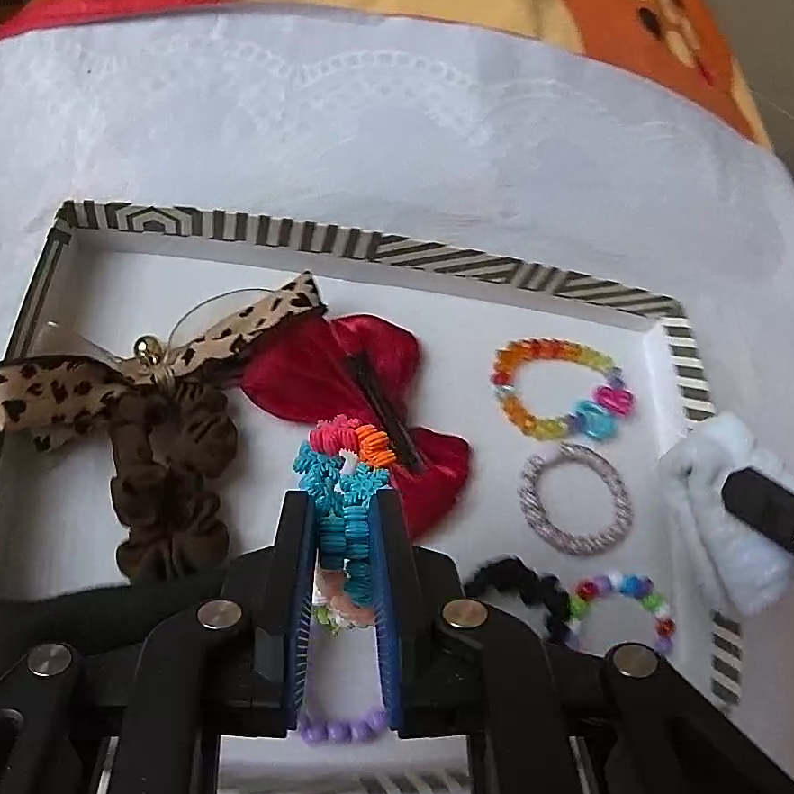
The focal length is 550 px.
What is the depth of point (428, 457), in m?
0.226
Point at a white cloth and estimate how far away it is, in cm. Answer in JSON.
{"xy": [741, 567], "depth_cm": 15.4}
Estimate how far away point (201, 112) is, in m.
0.258
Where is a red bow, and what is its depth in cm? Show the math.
Position in the image: (306, 375)
Endpoints: (286, 328), (464, 483)
Size in the image = √((464 − 286)² + (483 − 328)²) = 236 px
Real size ≈ 9.9 cm
Distance from the camera = focal length × real size ÷ size in the image = 550 × 9.9 ÷ 236 = 23.1 cm
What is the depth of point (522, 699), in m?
0.061
